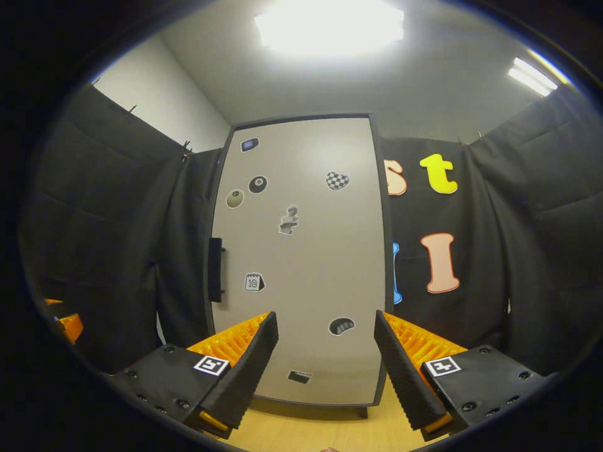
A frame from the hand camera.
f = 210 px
The estimated depth of the cabinet door at (301, 263) from the camera is 36.0 centimetres.
The estimated depth of pixel (245, 335) from the camera is 11.0 centimetres.
The estimated depth of pixel (179, 243) from the camera is 113.0 centimetres.
The estimated depth of pixel (238, 201) from the camera is 42.9 centimetres.
The estimated depth of pixel (195, 207) from the camera is 118.9 centimetres.
